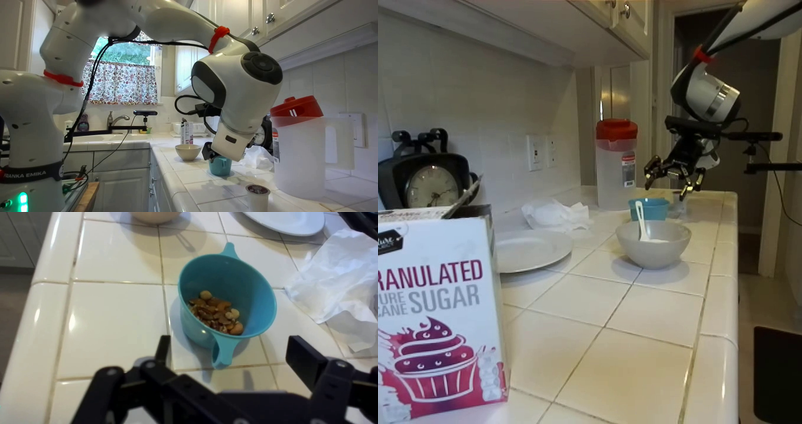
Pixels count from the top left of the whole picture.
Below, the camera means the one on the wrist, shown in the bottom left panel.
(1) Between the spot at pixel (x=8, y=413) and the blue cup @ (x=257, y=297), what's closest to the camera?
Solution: The spot at pixel (x=8, y=413).
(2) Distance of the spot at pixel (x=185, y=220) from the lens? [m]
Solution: 0.350 m.
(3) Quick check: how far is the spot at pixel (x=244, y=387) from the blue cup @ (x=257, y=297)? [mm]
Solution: 94 mm.
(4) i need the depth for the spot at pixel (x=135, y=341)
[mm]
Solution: 221 mm.
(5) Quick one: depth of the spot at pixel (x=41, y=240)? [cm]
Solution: 105.2 cm.
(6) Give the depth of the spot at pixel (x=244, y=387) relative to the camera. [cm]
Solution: 22.2 cm.
